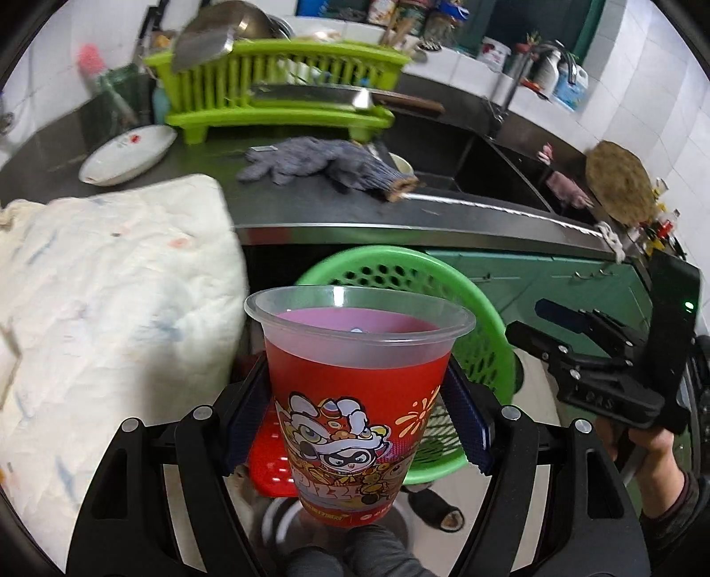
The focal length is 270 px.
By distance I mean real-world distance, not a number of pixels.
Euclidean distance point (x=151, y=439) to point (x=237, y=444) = 3.2 cm
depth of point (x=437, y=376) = 8.8 cm
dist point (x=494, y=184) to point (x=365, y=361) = 75.7 cm
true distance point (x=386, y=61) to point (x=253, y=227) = 32.5 cm
